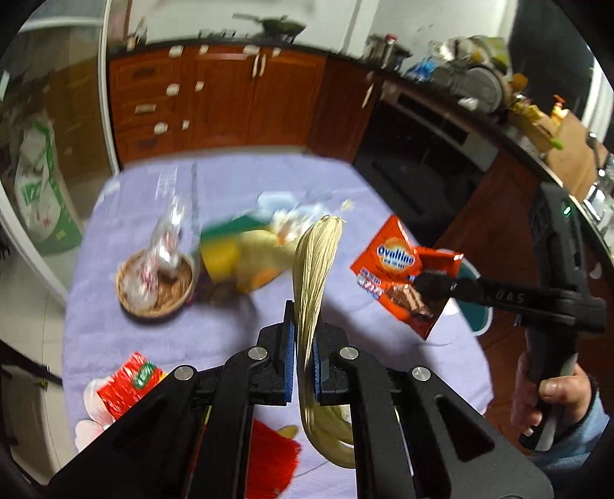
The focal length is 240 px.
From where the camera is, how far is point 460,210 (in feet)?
2.10

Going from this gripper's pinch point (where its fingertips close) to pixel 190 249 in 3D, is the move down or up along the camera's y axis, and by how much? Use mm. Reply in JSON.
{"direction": "up", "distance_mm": 34}

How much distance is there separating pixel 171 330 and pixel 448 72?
132.3 centimetres

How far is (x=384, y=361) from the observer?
25.8 centimetres

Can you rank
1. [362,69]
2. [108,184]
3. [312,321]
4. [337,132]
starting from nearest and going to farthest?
1. [312,321]
2. [108,184]
3. [362,69]
4. [337,132]

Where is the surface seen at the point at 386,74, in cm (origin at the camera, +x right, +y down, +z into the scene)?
(36.8, -74.7, 75.6)

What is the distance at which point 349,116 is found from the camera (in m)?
1.06

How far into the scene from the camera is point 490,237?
0.55 m

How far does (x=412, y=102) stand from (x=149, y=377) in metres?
1.04

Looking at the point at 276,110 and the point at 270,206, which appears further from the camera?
the point at 276,110

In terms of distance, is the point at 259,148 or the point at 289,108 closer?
the point at 289,108

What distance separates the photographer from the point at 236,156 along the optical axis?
1.642ft

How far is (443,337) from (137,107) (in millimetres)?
1528

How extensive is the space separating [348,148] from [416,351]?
109.1 centimetres

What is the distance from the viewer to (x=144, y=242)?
0.30 metres

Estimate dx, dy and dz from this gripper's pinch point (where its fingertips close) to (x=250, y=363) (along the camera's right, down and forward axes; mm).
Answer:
(-17, 3, -59)

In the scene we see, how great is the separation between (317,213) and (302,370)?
347 mm

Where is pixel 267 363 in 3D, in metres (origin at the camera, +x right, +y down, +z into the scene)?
(-0.011, 0.039, 0.075)

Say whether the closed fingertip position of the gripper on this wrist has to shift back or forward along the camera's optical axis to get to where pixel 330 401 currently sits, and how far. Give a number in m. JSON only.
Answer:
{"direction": "back", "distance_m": 0.065}

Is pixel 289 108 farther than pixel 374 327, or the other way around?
pixel 289 108

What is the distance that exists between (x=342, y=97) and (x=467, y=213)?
0.88 m

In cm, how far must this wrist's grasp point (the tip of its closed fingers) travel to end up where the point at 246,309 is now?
16.1

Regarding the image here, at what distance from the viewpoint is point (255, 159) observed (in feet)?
1.66

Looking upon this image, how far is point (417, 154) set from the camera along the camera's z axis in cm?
75.7

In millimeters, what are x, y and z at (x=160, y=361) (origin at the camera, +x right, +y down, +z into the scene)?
(-152, 122, 204)

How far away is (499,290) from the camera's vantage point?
107mm

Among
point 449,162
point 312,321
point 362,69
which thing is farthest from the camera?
point 362,69
